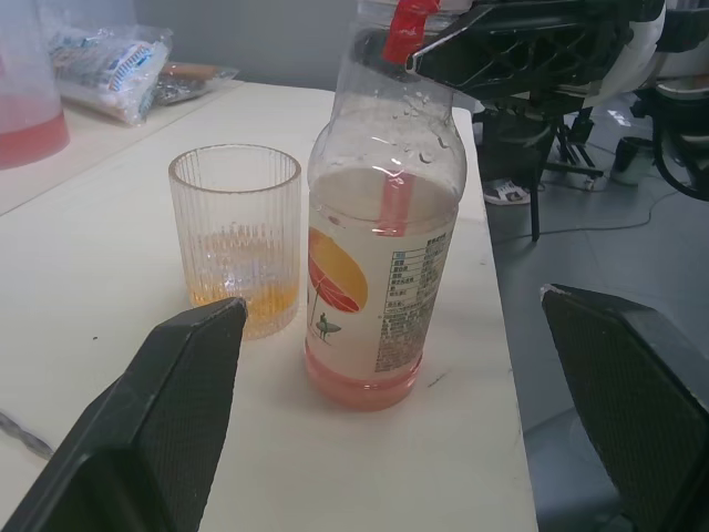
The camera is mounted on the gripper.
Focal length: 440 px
What is the direct line distance between the surface at [307, 370] and the juice bottle at [378, 266]? Give it in cm. Format: JSON
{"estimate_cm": 9.3}
Estimate how far the surface at [78, 149] lies from the surface at [194, 278] in the physical scene. Give it in cm. Format: JSON
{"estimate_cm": 32.9}
depth from camera for the surface at [604, 95]
Give it in cm. Format: JSON
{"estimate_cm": 19.3}
Of the juice bottle at [378, 266] and the surface at [229, 262], which one is farther from the camera? Format: JSON
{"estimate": "surface at [229, 262]"}
Say which is nearer to the lens: the surface at [78, 149] or the surface at [307, 370]. Format: JSON
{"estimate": "surface at [307, 370]"}
Can you estimate how far the surface at [213, 167] is from the surface at [393, 164]? Give it in cm. Format: JSON
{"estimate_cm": 13.1}
Which of these two is further from the camera: the surface at [213, 167], the surface at [393, 164]? Format: JSON
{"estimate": "surface at [213, 167]"}
